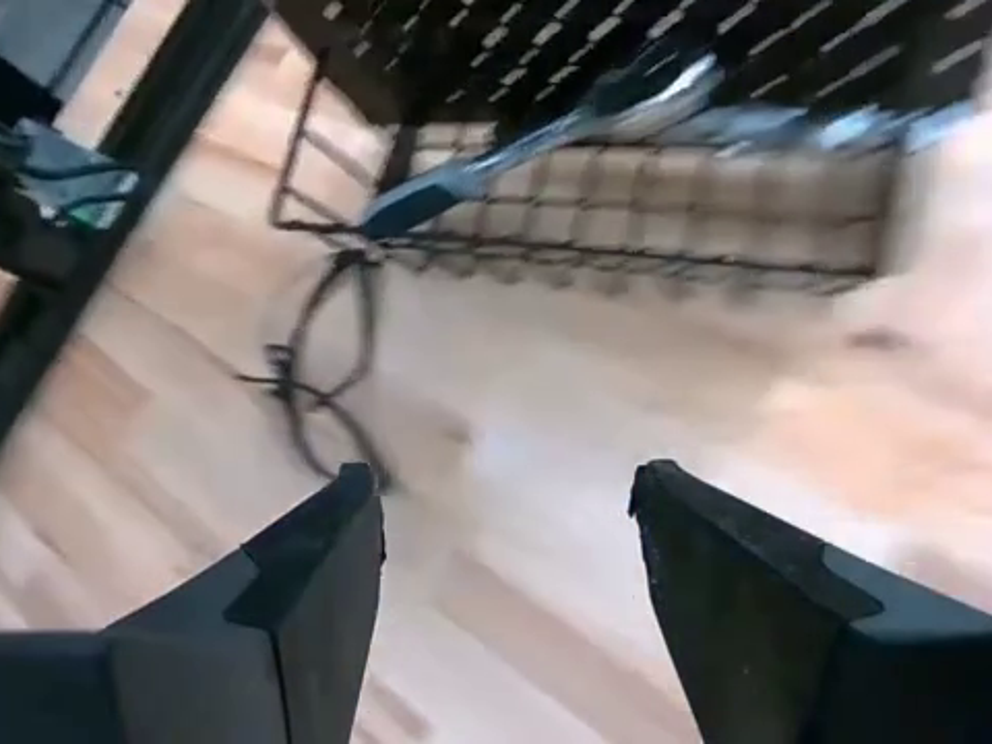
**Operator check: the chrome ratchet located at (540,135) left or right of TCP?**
Right

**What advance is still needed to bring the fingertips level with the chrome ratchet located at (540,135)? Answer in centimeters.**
21.9 centimetres

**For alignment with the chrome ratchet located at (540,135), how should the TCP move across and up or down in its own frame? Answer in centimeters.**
3.0 centimetres right / 5.1 centimetres up

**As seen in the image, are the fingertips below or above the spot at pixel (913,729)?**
Above

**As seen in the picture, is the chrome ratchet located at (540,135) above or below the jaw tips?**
Above

